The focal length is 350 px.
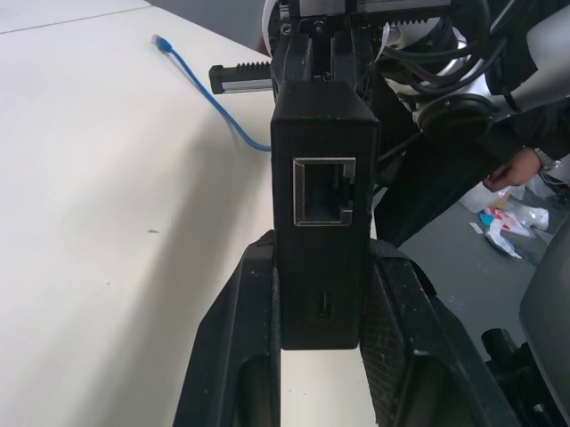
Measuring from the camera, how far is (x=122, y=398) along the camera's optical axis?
5.62 inches

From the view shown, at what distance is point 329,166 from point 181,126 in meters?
0.271

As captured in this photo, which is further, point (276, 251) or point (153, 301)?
point (153, 301)

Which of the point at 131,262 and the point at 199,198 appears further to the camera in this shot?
the point at 199,198

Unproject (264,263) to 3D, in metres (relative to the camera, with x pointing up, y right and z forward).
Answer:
(-0.011, -0.004, 0.076)

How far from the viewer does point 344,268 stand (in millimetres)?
77

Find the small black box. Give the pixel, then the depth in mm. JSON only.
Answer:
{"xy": [321, 221], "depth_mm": 75}

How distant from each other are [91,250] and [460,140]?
33.5 centimetres

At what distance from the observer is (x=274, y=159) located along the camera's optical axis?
73 millimetres

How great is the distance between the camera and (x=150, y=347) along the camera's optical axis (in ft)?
0.533

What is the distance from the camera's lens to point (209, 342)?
0.202 feet

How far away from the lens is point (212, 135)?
327 millimetres

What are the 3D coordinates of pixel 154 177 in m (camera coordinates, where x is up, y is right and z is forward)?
(0.027, -0.093, 0.251)

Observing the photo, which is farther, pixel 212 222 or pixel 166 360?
pixel 212 222

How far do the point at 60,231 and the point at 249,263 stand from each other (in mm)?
159

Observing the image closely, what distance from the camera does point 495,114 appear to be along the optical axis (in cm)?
31.5

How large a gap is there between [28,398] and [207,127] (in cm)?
25.4

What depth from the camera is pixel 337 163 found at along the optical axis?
7.3 centimetres
